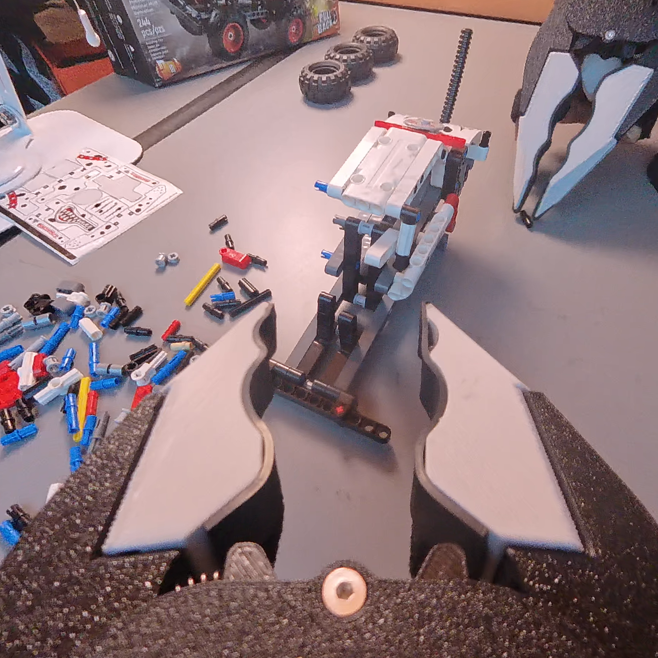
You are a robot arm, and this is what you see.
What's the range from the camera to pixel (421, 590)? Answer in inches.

approximately 2.0 in

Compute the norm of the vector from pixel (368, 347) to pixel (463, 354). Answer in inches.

approximately 4.3 in

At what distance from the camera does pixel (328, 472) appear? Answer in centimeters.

approximately 18.9 cm

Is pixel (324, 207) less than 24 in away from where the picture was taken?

yes

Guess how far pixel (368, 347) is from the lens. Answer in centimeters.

approximately 21.2 cm

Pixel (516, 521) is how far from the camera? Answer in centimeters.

approximately 6.1 cm

